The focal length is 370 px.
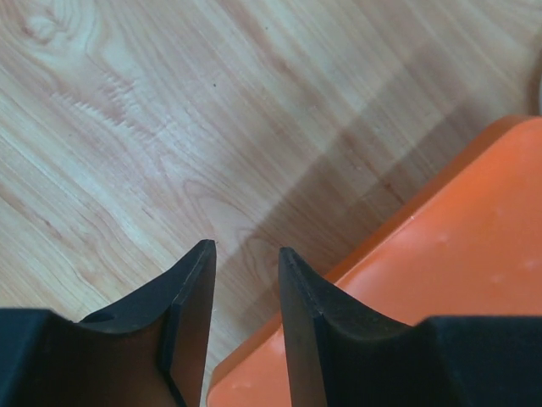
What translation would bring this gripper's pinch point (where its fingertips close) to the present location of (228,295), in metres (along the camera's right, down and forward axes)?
(-0.016, 0.038, 0.080)

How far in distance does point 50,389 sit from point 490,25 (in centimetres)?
24.6

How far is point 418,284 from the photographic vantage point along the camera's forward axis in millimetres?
177

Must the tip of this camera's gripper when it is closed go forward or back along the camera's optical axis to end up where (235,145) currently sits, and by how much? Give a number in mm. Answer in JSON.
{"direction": "forward", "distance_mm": 59}

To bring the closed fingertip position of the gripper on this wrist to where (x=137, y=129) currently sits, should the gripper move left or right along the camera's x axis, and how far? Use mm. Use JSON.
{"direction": "left", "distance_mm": 64}

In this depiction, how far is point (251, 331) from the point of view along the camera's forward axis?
23.6 cm

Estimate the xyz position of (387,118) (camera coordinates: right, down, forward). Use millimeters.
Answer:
(65, -48, 210)

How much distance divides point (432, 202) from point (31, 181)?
0.213 meters

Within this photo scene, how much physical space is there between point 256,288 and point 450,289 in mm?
108

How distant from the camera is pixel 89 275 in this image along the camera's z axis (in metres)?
0.219

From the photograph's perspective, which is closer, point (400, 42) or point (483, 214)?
point (483, 214)

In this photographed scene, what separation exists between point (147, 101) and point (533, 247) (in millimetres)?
205

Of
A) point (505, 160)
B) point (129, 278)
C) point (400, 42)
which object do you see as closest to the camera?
point (505, 160)

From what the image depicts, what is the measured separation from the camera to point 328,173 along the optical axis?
0.705 feet

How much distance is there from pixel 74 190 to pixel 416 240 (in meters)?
0.185

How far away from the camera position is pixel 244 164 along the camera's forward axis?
21.0cm

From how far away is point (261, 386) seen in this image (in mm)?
183

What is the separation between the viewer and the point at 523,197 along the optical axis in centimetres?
16.7

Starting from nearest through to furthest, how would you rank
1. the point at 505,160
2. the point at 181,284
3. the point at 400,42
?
the point at 181,284, the point at 505,160, the point at 400,42

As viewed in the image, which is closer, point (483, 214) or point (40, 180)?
point (483, 214)

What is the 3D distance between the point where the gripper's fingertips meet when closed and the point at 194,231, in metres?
0.077

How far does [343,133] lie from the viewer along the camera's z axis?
0.689 ft

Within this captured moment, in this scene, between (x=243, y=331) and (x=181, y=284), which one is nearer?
(x=181, y=284)

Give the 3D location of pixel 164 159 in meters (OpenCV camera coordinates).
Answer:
(-0.061, -0.025, 0.206)

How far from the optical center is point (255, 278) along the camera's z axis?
0.227 meters

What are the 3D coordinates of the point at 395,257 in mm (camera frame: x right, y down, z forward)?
(56, 25, 171)

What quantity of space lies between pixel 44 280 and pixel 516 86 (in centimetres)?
30.0
